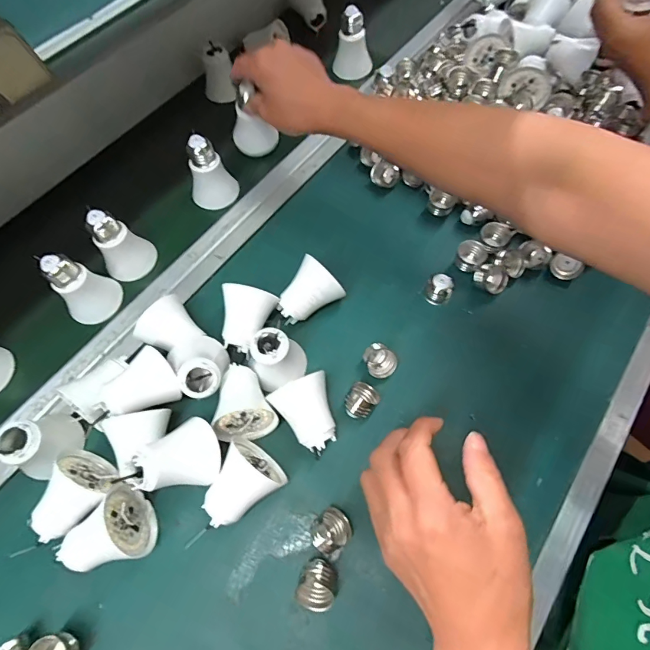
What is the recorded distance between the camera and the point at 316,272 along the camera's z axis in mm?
359

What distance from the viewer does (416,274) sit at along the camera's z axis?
1.353 ft

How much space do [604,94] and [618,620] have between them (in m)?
0.524

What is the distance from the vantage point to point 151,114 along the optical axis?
1.708 feet

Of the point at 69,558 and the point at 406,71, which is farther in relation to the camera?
the point at 406,71

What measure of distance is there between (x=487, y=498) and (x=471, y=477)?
14 millimetres

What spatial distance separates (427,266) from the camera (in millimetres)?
416

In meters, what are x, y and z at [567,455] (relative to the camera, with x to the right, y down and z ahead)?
(0.195, 0.105, 0.323)

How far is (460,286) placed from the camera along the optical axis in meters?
0.395

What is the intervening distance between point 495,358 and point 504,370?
1.3cm

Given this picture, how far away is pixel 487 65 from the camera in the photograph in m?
0.474

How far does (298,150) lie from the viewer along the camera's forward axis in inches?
18.62

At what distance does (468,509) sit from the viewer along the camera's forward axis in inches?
8.92

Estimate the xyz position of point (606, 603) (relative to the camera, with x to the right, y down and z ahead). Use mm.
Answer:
(167, 165, 239)

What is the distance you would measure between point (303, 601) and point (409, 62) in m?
0.556

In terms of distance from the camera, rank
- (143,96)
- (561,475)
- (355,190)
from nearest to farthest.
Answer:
(561,475) < (355,190) < (143,96)

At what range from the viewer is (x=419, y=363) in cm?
37.2

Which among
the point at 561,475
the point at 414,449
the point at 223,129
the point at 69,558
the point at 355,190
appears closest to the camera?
the point at 414,449

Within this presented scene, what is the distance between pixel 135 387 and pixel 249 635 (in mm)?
198

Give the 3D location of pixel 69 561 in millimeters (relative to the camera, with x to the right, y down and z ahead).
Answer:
(-183, 170, 288)

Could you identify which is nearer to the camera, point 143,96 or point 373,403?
point 373,403

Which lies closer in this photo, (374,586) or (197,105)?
(374,586)

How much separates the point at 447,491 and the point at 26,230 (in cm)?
56.3
